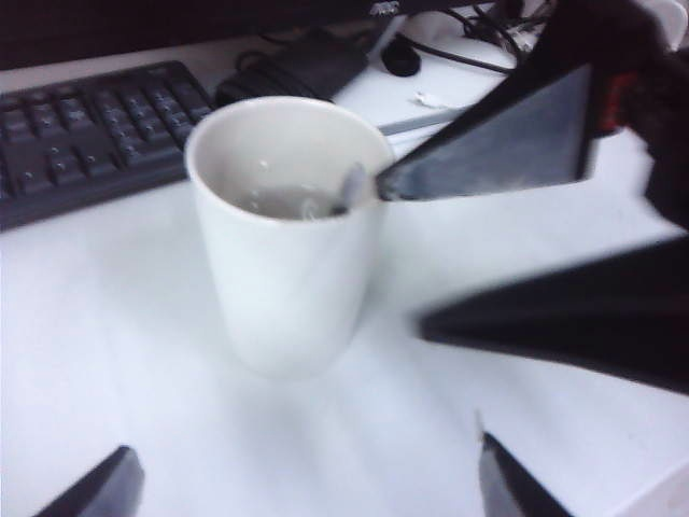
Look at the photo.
Query: Can you tell me the distance from the gripper's fingers to the black keyboard seen at [89, 140] (centimeters)?
Result: 30.5 centimeters
Query: Give the horizontal offset in the image from the fingertips to the cup seen at [291, 277]. In centimeters, please.
Result: 1.7 centimeters left
Query: Forward distance along the tool axis, fingertips to the cup seen at [291, 277] (centimeters)?
Result: 10.2 centimeters
